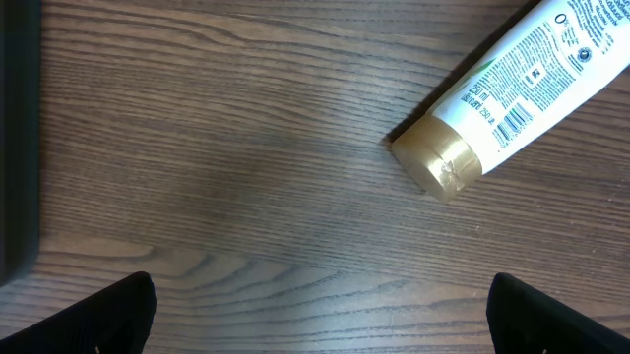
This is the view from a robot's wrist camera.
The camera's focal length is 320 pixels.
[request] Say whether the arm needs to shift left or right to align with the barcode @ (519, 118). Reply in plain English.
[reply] With respect to the fingers, the barcode @ (519, 118) is located on the right.
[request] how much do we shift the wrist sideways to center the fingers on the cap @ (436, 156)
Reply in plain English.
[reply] The left/right gap between the gripper fingers and the cap @ (436, 156) measures 6.5 centimetres to the right.
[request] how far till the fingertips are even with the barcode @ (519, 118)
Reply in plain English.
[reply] The remaining forward travel before the fingers are even with the barcode @ (519, 118) is 9.7 centimetres.
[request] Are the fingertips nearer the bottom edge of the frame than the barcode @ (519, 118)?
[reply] Yes.
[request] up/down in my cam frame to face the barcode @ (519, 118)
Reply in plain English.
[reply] In my own camera frame, to point at the barcode @ (519, 118) I have to go up.
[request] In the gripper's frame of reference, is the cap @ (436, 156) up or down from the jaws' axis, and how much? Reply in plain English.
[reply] The TCP, moving up or down in the tool frame to center on the cap @ (436, 156), needs to go 0.7 centimetres up.
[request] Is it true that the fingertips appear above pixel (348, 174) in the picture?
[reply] No.
